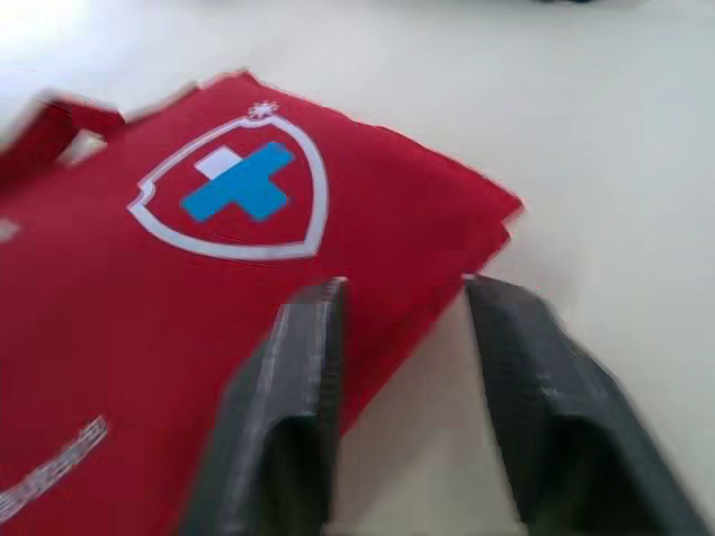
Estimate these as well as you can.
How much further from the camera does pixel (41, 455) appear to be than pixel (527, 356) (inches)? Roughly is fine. 1
